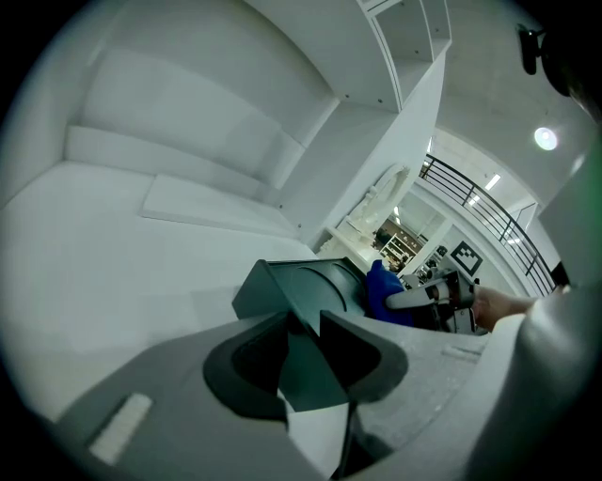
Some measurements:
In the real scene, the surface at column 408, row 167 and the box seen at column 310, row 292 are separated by 1550 millimetres, point to point.
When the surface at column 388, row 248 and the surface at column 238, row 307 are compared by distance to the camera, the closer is the surface at column 238, row 307.
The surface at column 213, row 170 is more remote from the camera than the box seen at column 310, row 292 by 199 millimetres.
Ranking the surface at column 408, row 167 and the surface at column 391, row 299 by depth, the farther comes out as the surface at column 408, row 167.
